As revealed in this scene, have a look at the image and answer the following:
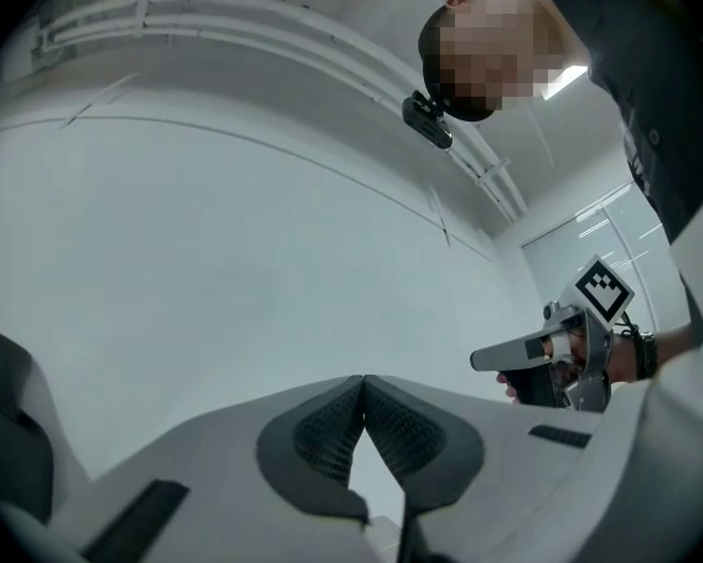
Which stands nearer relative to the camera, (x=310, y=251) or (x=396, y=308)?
(x=310, y=251)

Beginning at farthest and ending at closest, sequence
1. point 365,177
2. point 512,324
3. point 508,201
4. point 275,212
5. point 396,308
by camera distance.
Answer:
point 508,201, point 512,324, point 365,177, point 396,308, point 275,212

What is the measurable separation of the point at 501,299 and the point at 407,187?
119.0cm

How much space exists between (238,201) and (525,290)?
7.543ft

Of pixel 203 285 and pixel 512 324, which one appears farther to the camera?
pixel 512 324

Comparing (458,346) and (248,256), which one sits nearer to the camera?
(248,256)

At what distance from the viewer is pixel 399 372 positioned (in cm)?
57.9

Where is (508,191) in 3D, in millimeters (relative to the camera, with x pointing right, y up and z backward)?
(1526, 895, -1382)

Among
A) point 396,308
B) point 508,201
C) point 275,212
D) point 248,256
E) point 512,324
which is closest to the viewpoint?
point 248,256

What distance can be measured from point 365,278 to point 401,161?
118.1cm

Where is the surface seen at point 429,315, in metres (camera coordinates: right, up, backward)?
(0.334, -0.147, -0.754)

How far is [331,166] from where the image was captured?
2.690 feet

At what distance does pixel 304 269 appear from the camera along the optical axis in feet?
1.83

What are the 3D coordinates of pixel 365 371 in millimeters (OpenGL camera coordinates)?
(39, -269, -525)

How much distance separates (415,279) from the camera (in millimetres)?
797

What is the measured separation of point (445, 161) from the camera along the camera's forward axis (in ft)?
5.50

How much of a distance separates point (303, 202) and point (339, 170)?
33.1 cm

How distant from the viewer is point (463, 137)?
1.06 metres

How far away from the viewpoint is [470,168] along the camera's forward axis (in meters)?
1.21

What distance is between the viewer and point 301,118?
0.89 metres

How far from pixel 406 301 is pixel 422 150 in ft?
5.76

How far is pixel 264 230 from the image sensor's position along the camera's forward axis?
0.54 metres

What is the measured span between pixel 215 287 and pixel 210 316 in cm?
7.5
